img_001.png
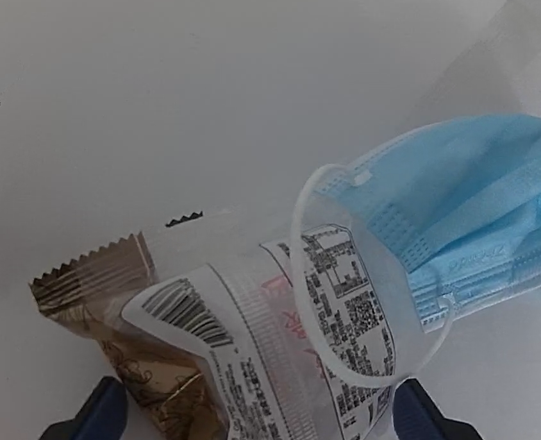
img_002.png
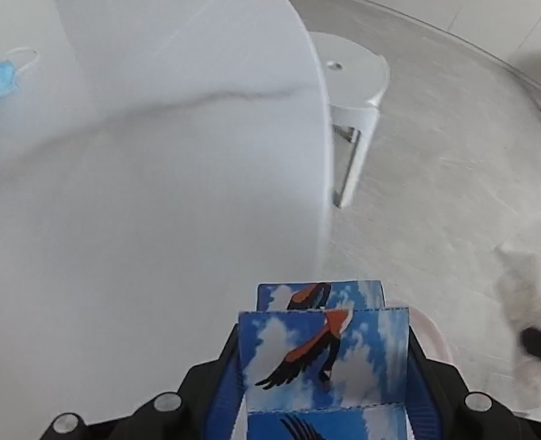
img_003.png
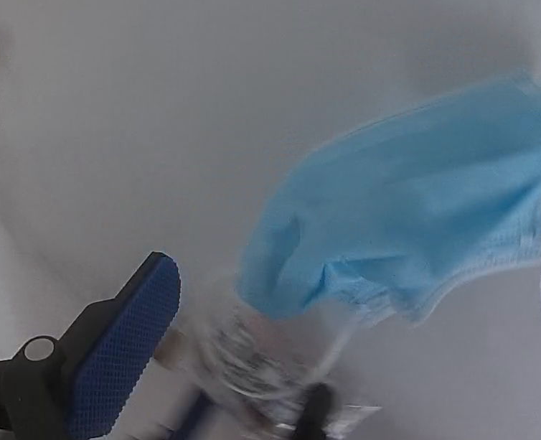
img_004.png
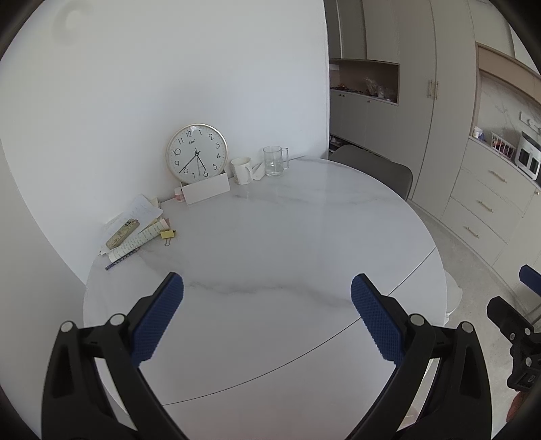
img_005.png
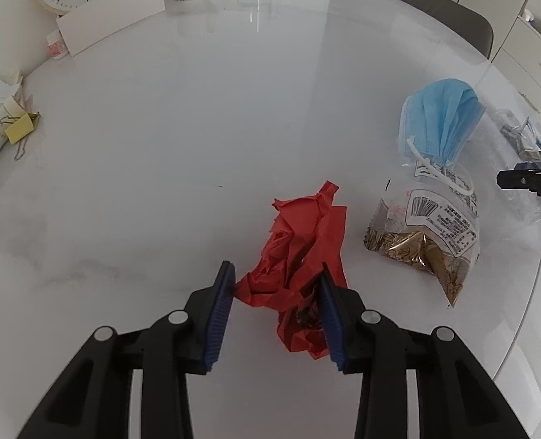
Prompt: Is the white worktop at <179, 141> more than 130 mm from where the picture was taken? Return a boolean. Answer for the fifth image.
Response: True

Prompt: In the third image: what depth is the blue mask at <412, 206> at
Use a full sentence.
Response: From where the picture was taken, the blue mask at <412, 206> is about 128 mm away.

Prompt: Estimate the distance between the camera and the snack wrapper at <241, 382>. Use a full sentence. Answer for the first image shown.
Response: The snack wrapper at <241, 382> appears at a camera distance of 98 mm.

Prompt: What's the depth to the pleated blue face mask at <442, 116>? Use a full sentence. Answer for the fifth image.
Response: The distance between the lens and the pleated blue face mask at <442, 116> is 159 mm.

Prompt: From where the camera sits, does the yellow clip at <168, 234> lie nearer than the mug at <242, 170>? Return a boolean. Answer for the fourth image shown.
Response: True

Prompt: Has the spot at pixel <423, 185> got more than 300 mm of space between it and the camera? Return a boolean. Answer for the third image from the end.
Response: False

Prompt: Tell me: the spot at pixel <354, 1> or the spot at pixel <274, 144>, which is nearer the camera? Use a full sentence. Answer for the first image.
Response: Between the spot at pixel <274, 144> and the spot at pixel <354, 1>, the nearer to the camera turns out to be the spot at pixel <274, 144>.

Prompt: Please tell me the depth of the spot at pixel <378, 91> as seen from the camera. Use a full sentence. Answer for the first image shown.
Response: Looking through the camera, the spot at pixel <378, 91> is about 196 mm away.

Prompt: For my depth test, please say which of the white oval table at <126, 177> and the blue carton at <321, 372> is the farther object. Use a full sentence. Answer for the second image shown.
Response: Looking at the white oval table at <126, 177> and the blue carton at <321, 372>, the one further back is the white oval table.

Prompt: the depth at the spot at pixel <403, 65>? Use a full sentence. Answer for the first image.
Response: The distance between the lens and the spot at pixel <403, 65> is 209 mm.

